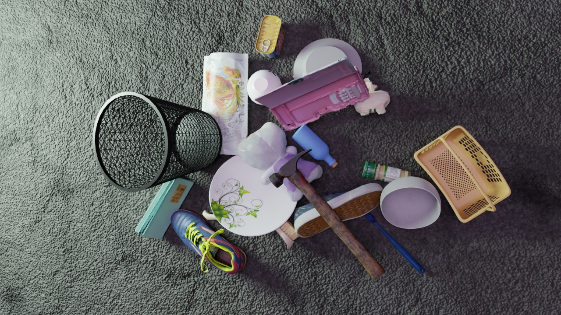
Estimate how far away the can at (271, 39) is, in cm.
104.8
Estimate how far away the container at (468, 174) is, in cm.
88.0
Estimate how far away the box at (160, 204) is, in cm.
108.4
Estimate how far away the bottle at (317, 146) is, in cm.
100.9
